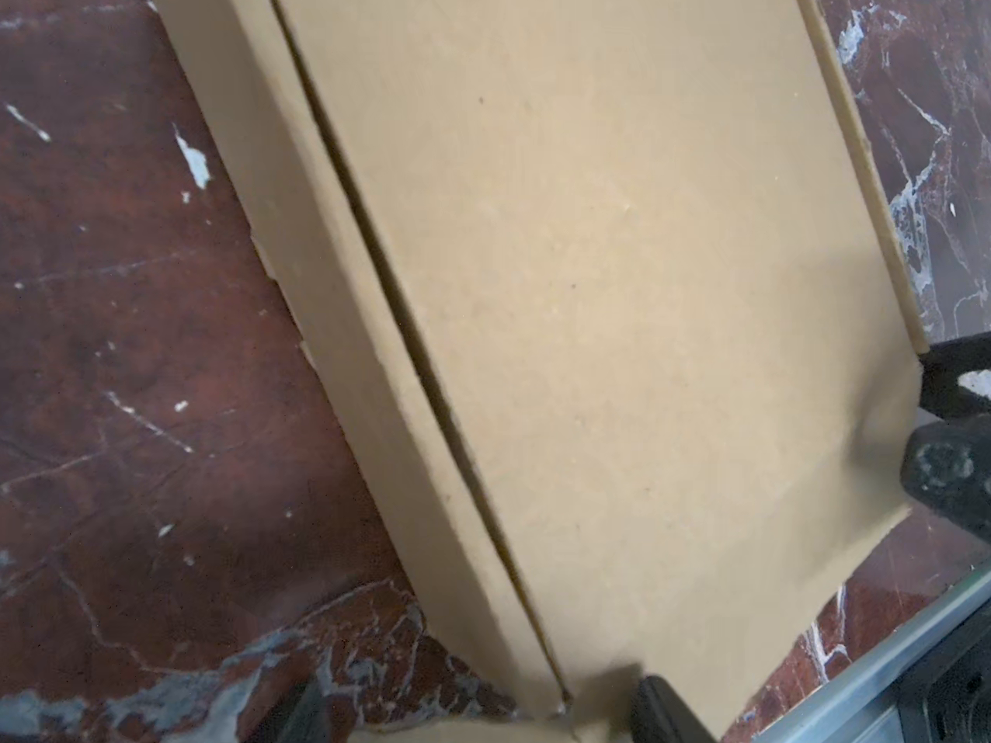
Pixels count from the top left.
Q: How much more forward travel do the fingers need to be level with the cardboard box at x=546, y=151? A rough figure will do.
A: about 0.05 m
